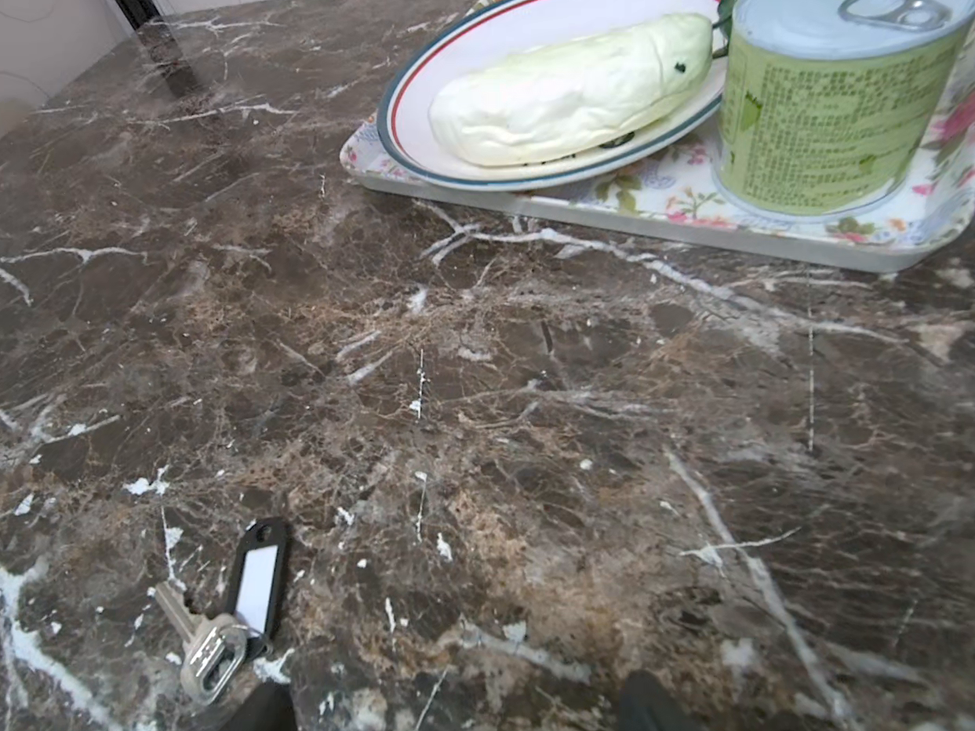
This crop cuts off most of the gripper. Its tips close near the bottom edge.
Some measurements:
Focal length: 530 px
How far forward, along the gripper's axis, is the black key tag at [261, 572] from the tips of the jaws? 3.3 inches from the fingertips.
Robot self-check: advance 1 inch in gripper direction; still short of the silver key at [202, 645]? Yes or no? yes
Identify whether the black key tag at [261, 572] is left or right of the gripper in the image. I'm going with left.
Tell me whether the silver key at [202, 645] is left or right of the end effector. Confirmed: left.
